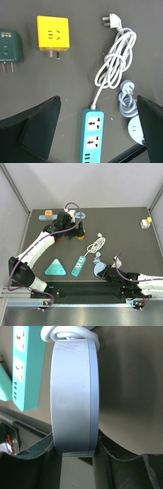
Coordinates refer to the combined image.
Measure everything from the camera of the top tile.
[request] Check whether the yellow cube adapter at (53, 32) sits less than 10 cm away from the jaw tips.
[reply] no
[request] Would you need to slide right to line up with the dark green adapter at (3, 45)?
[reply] no
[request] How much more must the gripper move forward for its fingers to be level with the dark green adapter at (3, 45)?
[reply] Around 11.8 cm to go.
